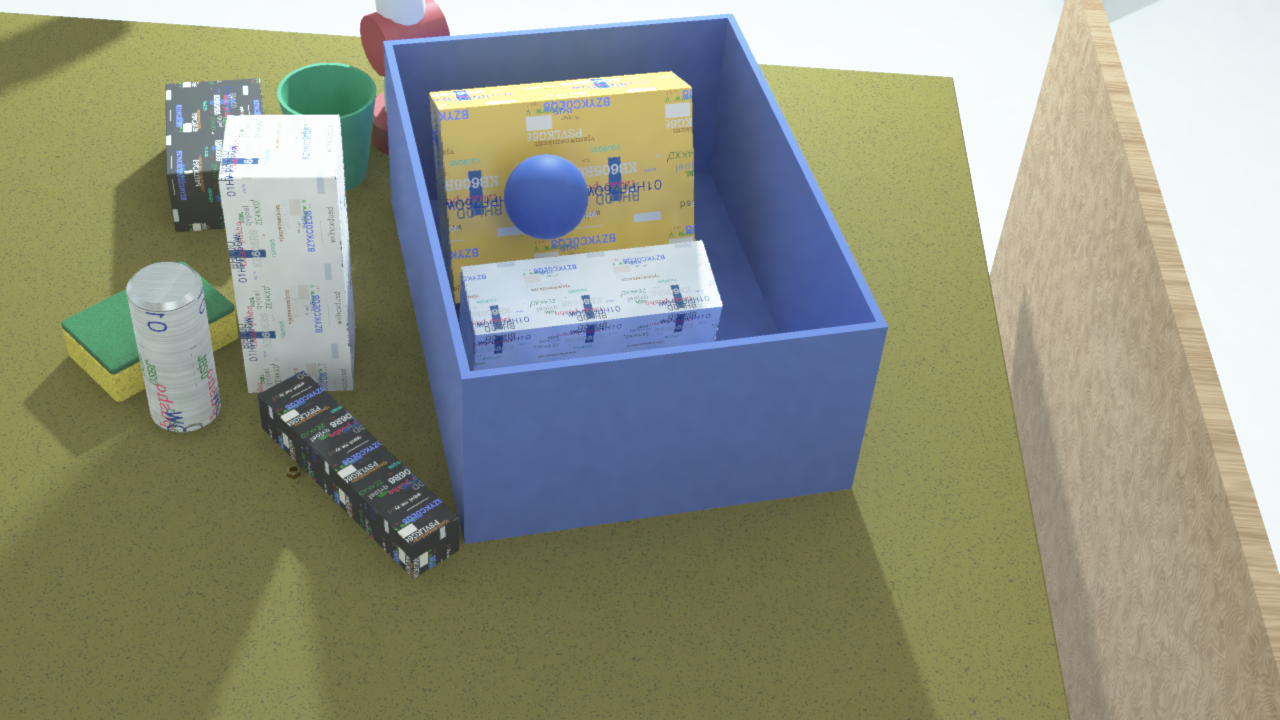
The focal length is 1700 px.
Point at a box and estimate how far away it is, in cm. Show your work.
Position in the image: (289, 248)
Edges: (277, 115), (296, 373)
Size in the image = √((296 - 277)² + (373 - 115)²) = 259 px
Real size ≈ 20.6 cm
Distance = focal length · real size / size in the image = 1700 · 20.6 / 259 = 135.2 cm
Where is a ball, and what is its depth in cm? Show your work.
Position in the image: (546, 197)
Edges: (516, 167), (576, 226)
Size in the image = √((576 - 516)² + (226 - 167)²) = 84 px
Real size ≈ 6.5 cm
Distance = focal length · real size / size in the image = 1700 · 6.5 / 84 = 131.5 cm
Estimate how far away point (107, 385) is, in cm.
131.6
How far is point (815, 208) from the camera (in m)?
1.288
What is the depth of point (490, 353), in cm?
131.9
